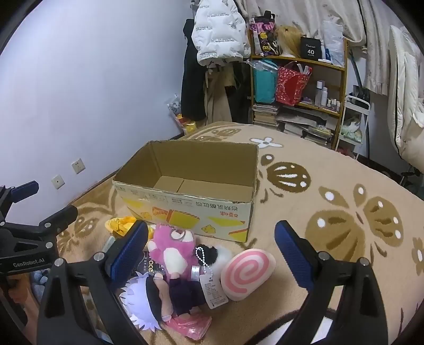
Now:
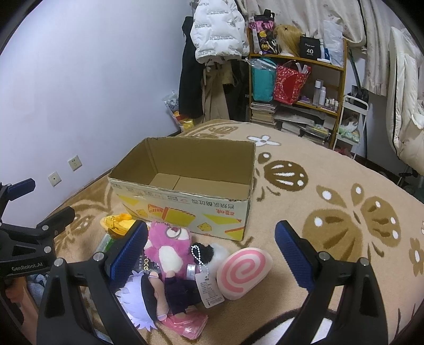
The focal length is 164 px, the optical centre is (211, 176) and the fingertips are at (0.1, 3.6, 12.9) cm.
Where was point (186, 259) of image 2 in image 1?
[190, 261]
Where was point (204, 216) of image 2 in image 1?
[208, 218]
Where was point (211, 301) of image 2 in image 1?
[215, 302]
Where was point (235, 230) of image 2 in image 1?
[238, 232]
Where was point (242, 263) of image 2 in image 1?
[245, 265]
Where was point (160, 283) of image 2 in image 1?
[164, 285]
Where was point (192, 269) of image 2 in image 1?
[197, 271]
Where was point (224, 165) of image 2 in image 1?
[227, 167]
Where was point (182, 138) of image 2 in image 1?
[185, 141]
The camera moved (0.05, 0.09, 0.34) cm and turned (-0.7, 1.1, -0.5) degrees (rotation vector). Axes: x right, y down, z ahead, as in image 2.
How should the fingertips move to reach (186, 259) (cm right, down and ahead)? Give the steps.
In image 1: (190, 261)
Lens distortion: too large to triangulate
Depth by eye ~ 21.2 cm
Right of the camera ~ -3.6 cm
Down from the camera ~ 12.0 cm
Offset = (right, down, depth) - fingertips = (-3.6, 12.0, 21.2) - (0.1, 3.6, 12.9) = (-3.7, 8.4, 8.3) cm
Would closing now pinch that exact spot? no
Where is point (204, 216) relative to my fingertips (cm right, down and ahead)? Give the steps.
In image 1: (208, 218)
Lens distortion: small
With the camera's turn undone = (208, 218) rotated by (0.7, -1.1, 0.5) degrees = (205, 216)
Disparity in x = 205 - 204 = 1 px, too small to triangulate
Depth by eye ~ 23.2 cm
Right of the camera = (x - centre x) * depth / focal length = (204 - 211) * 23.2 / 164 = -1.0 cm
Down from the camera = (y - centre y) * depth / focal length = (216 - 176) * 23.2 / 164 = 5.7 cm
Offset = (right, down, depth) - fingertips = (-1.0, 5.7, 23.2) - (0.1, 3.6, 12.9) = (-1.1, 2.1, 10.3) cm
Would closing now pinch that exact spot? no
